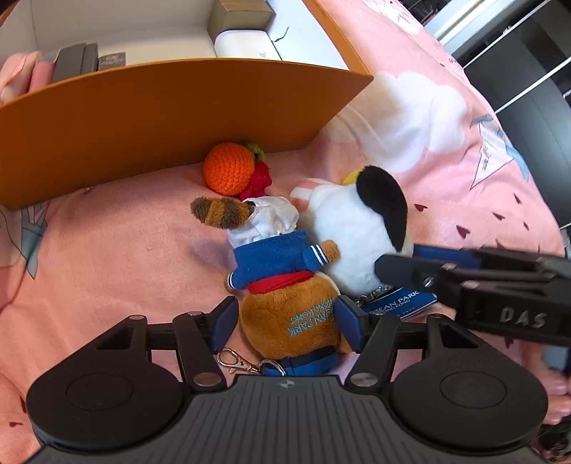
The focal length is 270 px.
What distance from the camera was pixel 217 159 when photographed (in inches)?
7.40

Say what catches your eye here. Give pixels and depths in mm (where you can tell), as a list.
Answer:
- open orange box [161,118]: 139 mm
- keyring clip [236,361]
- orange knitted ball [228,168]: 189 mm
- white case [246,43]: 233 mm
- blue jacket [286,271]: 149 mm

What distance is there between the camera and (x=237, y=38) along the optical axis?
0.756 feet

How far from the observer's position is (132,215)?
170 mm

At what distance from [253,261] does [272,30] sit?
278 millimetres

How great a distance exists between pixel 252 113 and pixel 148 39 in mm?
202

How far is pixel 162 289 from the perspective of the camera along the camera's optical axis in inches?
6.43

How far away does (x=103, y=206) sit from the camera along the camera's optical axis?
0.16 metres

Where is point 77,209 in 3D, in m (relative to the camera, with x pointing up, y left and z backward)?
(0.022, 0.157, -0.155)

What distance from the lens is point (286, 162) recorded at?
247 millimetres

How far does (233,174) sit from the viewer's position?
19.0cm

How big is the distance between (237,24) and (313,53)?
0.11 metres

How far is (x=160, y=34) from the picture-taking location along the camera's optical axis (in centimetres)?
22.1

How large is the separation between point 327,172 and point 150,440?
9.70 inches

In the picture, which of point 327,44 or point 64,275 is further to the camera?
point 327,44

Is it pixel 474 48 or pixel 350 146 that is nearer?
pixel 350 146

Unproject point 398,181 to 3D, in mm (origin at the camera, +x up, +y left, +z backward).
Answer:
(57, -111, -244)

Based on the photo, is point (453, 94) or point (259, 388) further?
point (453, 94)
